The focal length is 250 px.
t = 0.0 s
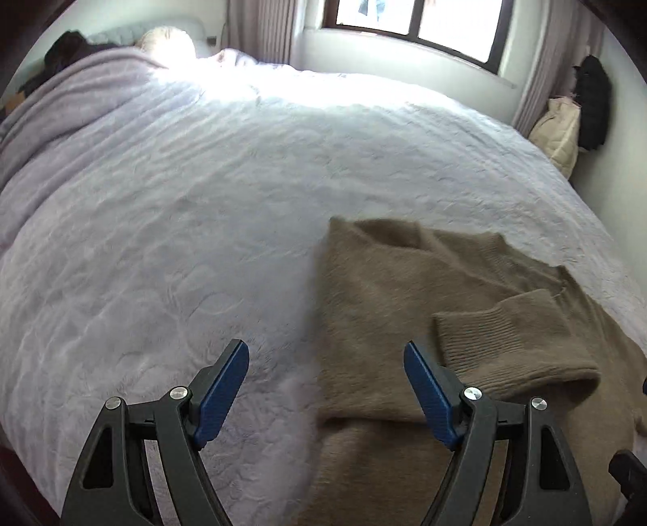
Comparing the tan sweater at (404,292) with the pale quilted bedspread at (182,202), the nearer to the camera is the tan sweater.
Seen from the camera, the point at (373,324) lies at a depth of 15.5 cm.
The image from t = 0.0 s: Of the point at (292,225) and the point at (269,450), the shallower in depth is the point at (269,450).
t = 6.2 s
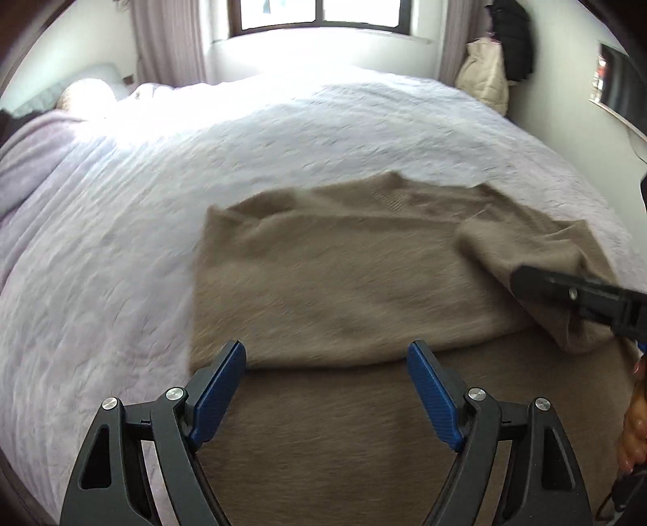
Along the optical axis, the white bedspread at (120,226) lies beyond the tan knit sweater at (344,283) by 6.7 cm.
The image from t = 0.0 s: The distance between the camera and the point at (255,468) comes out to 9.8 cm.
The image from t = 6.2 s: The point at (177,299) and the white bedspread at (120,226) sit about 17.4 cm from each other.
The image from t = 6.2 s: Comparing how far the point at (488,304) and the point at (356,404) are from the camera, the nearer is the point at (356,404).
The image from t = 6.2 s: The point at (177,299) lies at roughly 16.4 cm from the camera.
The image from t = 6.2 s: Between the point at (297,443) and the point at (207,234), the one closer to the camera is the point at (297,443).
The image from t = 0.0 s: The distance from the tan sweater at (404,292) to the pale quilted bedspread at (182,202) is 24.0 cm.
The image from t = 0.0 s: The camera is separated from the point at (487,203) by 28.1 cm.
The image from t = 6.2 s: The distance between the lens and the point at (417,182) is 24.4 cm.
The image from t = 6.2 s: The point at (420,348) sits 9.9 cm from the camera.
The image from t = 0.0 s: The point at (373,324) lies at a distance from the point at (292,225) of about 11.6 cm.
